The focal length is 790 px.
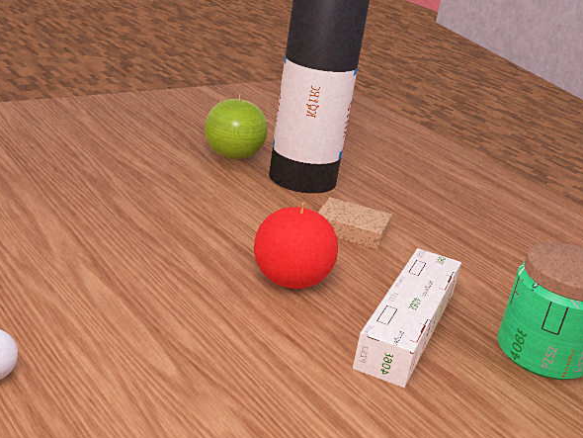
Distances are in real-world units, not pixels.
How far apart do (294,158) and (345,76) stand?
116 mm

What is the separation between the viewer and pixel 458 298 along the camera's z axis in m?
0.800

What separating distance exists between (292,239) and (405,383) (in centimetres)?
16.9

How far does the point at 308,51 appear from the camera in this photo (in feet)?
2.969

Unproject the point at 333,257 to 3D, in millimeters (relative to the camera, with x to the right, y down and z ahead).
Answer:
(40, 37, 749)

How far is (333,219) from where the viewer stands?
0.875m

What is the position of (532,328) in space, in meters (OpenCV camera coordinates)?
(0.209, 0.095, 0.680)

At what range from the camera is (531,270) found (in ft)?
2.231

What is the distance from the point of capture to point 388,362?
0.650 m

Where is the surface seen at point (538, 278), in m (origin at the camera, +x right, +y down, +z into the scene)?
(0.211, 0.051, 0.671)

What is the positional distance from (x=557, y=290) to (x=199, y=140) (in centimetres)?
57.5

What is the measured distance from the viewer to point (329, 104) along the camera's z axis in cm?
93.0

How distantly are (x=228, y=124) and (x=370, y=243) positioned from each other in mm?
255

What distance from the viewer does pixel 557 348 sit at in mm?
674

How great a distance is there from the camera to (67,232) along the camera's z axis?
807mm

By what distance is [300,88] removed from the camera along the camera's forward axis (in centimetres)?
92.5
